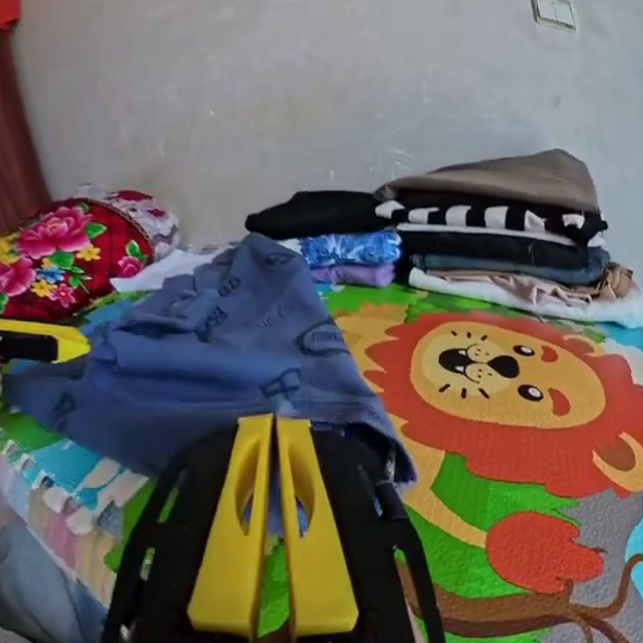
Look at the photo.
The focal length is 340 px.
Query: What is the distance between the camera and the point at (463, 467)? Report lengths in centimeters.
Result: 25.6 centimeters
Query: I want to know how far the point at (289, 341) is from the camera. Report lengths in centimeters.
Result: 44.2 centimeters
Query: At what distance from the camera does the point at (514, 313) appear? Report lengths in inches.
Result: 21.3 inches
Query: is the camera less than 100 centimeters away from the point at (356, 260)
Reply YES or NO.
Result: YES
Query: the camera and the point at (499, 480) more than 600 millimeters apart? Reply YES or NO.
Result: NO
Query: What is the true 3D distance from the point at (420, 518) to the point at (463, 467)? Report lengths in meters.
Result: 0.066 meters
